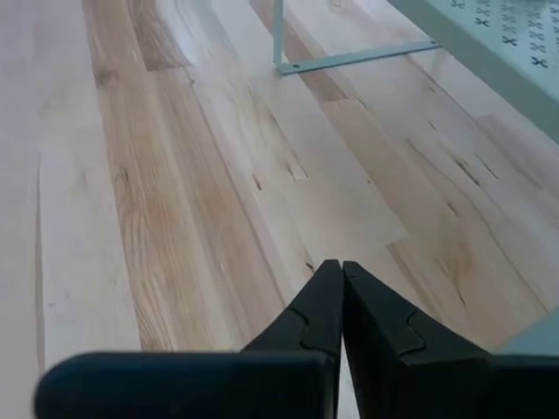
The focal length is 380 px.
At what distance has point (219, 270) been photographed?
0.22 metres

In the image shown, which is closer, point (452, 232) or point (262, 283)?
point (262, 283)

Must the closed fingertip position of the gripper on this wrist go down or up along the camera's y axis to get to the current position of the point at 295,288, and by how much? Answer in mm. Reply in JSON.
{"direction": "down", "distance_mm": 26}

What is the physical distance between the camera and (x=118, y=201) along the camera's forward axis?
0.824 feet

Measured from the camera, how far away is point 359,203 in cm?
26.1

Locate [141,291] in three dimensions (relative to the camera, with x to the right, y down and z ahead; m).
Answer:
(-0.075, 0.045, 0.214)

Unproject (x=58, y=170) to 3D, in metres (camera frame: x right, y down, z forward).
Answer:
(-0.148, -0.026, 0.265)

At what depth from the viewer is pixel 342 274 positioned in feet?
0.30

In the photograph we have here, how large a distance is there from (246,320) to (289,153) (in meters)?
0.13

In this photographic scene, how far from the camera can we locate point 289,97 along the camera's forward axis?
0.33m

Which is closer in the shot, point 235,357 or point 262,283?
point 235,357

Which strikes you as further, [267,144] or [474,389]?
[267,144]

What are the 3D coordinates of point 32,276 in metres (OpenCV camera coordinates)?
(-0.135, 0.037, 0.217)

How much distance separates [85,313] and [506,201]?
28.2 cm

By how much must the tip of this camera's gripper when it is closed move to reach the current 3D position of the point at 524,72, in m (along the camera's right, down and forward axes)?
(0.070, -0.068, 0.022)

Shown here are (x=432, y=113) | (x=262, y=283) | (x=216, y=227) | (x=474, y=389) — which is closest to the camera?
(x=474, y=389)

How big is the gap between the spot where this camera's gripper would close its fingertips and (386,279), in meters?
0.13

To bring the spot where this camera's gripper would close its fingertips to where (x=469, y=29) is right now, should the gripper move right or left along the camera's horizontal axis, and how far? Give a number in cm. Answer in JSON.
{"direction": "right", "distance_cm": 5.8}

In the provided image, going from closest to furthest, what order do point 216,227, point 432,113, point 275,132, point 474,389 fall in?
point 474,389 → point 216,227 → point 275,132 → point 432,113

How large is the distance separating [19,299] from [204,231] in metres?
0.10

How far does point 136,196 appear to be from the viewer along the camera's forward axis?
255 mm

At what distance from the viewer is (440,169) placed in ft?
0.94

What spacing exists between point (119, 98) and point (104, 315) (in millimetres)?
187

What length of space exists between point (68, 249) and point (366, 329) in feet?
0.68

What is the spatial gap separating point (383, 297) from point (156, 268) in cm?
17.2

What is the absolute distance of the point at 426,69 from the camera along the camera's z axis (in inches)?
14.77

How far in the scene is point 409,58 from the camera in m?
0.38
